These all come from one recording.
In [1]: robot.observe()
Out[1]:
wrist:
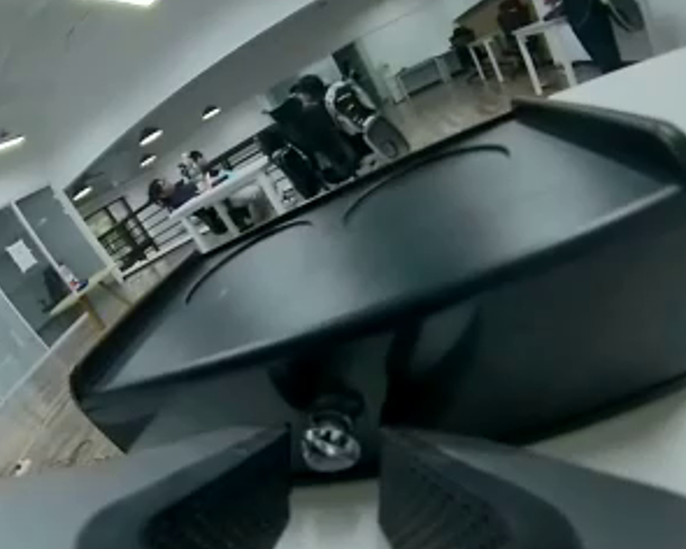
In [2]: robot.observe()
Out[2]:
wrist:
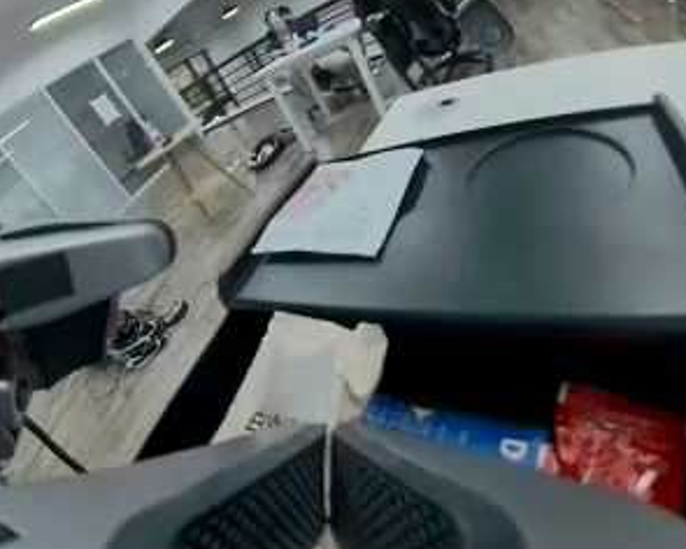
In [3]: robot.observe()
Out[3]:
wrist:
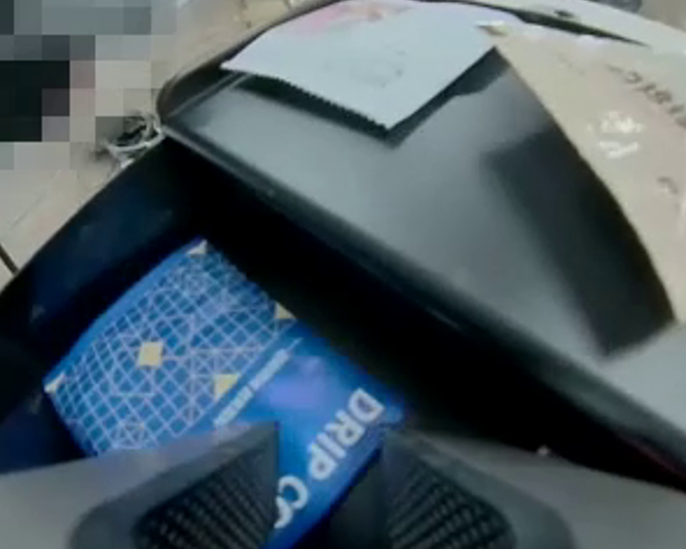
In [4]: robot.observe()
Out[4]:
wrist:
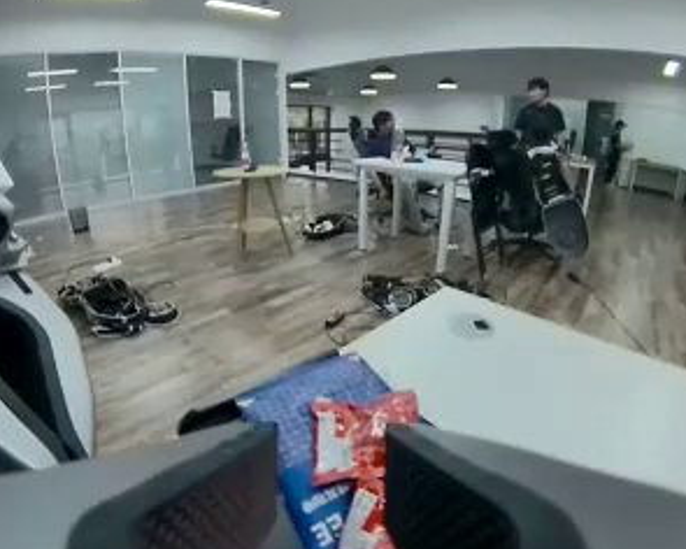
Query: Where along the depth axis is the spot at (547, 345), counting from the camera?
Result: ~42 cm
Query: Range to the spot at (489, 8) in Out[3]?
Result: ~12 cm
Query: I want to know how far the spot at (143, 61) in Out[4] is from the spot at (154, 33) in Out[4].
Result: ~45 cm
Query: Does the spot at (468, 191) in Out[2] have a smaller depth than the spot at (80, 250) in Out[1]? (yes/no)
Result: Yes
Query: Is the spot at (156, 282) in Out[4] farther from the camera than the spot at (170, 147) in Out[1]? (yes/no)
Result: No
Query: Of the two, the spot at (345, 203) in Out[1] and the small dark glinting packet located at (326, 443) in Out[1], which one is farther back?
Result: The spot at (345, 203) in Out[1]
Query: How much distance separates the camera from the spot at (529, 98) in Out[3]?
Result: ~9 cm
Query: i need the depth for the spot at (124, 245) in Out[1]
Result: ~492 cm
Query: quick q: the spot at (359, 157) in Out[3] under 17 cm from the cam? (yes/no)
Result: Yes
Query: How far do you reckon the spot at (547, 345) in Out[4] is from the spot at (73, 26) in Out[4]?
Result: ~570 cm
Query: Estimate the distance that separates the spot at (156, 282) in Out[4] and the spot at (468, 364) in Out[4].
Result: ~232 cm
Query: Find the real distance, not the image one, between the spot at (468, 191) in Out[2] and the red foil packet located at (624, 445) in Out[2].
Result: ~13 cm
